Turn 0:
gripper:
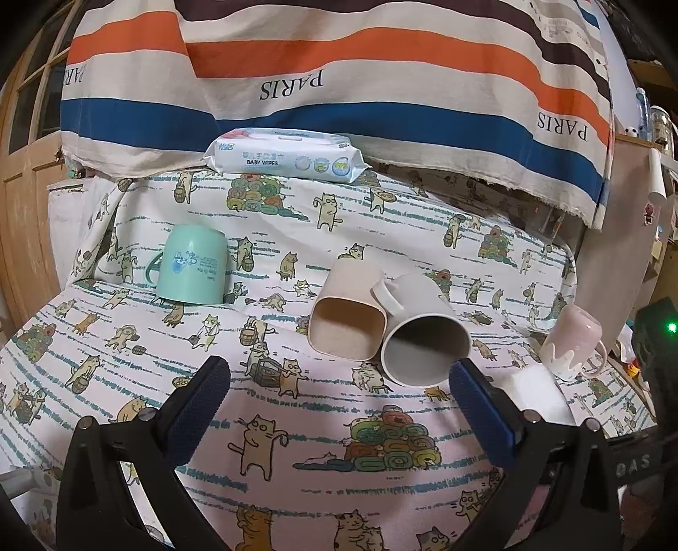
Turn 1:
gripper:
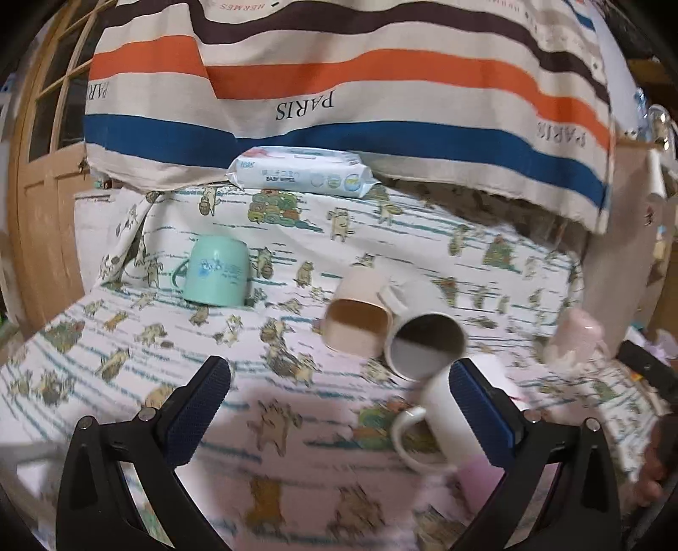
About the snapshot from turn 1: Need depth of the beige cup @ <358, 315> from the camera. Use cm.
30.4 centimetres or so.
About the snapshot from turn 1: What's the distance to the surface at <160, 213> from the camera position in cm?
Around 32.4 centimetres.
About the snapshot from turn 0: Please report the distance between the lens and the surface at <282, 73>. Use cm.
Close to 31.1 centimetres.
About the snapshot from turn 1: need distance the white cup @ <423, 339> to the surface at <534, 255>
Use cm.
It's about 34.4 centimetres.
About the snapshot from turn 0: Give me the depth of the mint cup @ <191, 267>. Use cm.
The mint cup @ <191, 267> sits about 25.9 centimetres away.
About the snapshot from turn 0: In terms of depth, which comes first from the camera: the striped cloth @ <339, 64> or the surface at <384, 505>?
Looks like the surface at <384, 505>.
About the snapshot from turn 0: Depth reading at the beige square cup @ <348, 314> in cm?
Roughly 28.4 centimetres.
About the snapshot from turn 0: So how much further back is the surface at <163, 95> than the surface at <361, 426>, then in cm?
Around 3.7 centimetres, I think.
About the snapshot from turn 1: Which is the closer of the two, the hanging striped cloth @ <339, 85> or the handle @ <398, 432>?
The handle is closest.
